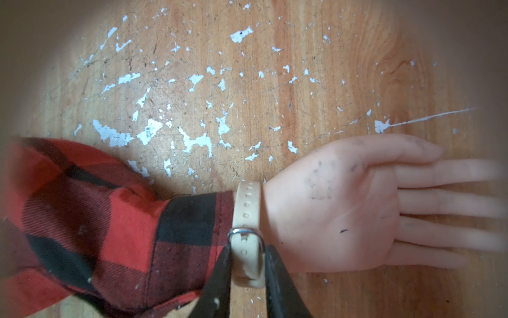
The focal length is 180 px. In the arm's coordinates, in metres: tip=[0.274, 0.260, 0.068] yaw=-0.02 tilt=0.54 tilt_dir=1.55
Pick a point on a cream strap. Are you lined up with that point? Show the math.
Cream strap: pixel (246, 236)
Spot straight below the gripper: (249, 256)
Error right in the picture ≈ -0.002 m
Error up in the picture ≈ 0.013 m
Picture right, in the arm's axes = (cos(yaw), sin(yaw)) = (cos(-0.02), sin(-0.02)) = (1.000, -0.020)
Picture up, in the arm's axes = (-sin(yaw), cos(yaw)) = (0.020, 1.000)
Move = error right × picture right + error up × picture up = -0.002 × (1.000, -0.020) + 0.013 × (0.020, 1.000) = (-0.002, 0.013) m
Target = tip + move = (0.274, 0.260) + (-0.002, 0.013) = (0.272, 0.273) m
Length of the move = √((-0.002)² + 0.013²) = 0.013 m
Lined up (within 0.02 m)? 0.013 < 0.02, so yes
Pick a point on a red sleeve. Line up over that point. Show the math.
Red sleeve: pixel (115, 247)
Spot straight below the gripper: (249, 256)
Error right in the picture ≈ -0.071 m
Error up in the picture ≈ 0.005 m
Picture right, in the arm's axes = (cos(yaw), sin(yaw)) = (cos(-0.02), sin(-0.02)) = (1.000, -0.020)
Picture up, in the arm's axes = (-sin(yaw), cos(yaw)) = (0.020, 1.000)
Move = error right × picture right + error up × picture up = -0.071 × (1.000, -0.020) + 0.005 × (0.020, 1.000) = (-0.071, 0.006) m
Target = tip + move = (0.274, 0.260) + (-0.071, 0.006) = (0.203, 0.266) m
Length of the move = √((-0.071)² + 0.006²) = 0.071 m
Lined up to begin with (within 0.02 m)? 0.071 ≥ 0.02, so no
